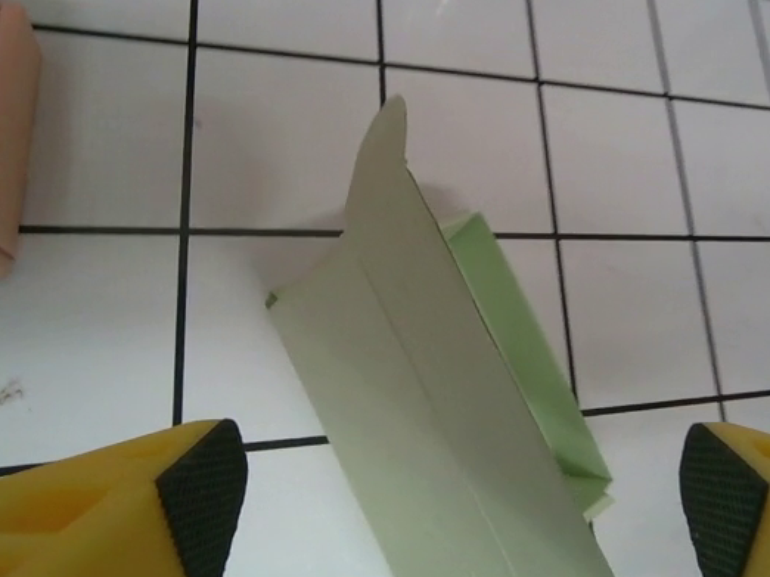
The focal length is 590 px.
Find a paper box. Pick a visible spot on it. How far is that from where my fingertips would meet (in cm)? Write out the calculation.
Where the fingertips would meet: pixel (463, 449), depth ≈ 9.4 cm
Paper box: pixel (12, 56), depth ≈ 23.4 cm
Ahead = object depth − fingertip depth = 23.4 − 9.4 = 14.0 cm
Right of the fingertips ≈ -18.1 cm
Down from the fingertips ≈ -10.7 cm
Distance = √(ahead² + right² + down²) = √(14.0² + (-18.1)² + (-10.7)²) = 25.3 cm
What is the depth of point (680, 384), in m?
0.345
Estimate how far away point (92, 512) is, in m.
0.064
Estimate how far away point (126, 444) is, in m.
0.081
